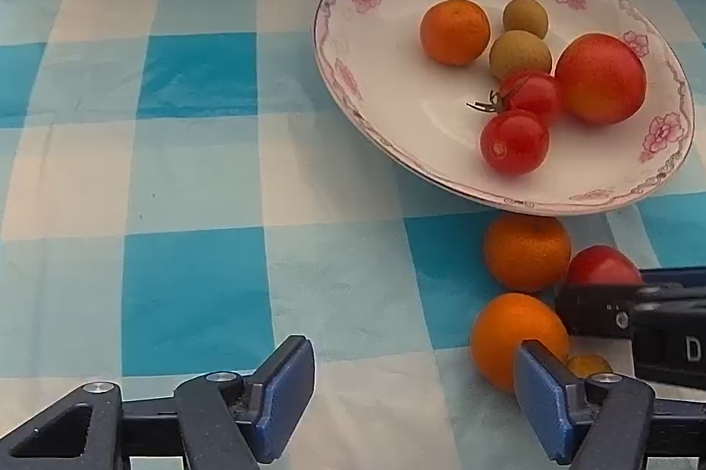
### Teleop here, how wide is the red tomato @ column 514, row 144 so I can set the jaws?
2.9 cm

### The large red fruit @ column 598, row 72 — depth?
24.3 cm

### What's the spatial distance between the floral plate @ column 404, row 99 and the large red fruit @ column 598, row 72?
9.0 cm

### Find the depth of the floral plate @ column 404, row 99.
25.7 cm

### I need the actual distance from the blue checked cloth @ column 130, row 185 to the red tomato @ column 514, row 144, not the on-screen one.
16.0 cm

